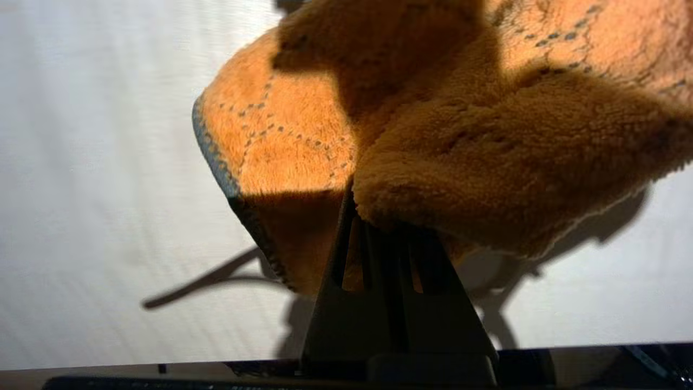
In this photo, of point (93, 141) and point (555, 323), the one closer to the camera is point (93, 141).
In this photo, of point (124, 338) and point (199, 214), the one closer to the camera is point (199, 214).
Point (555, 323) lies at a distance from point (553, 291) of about 0.026m.
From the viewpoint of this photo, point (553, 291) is 0.179m away.
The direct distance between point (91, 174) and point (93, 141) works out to 0.017m.
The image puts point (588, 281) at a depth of 0.174m.
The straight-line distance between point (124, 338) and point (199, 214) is 0.116m.
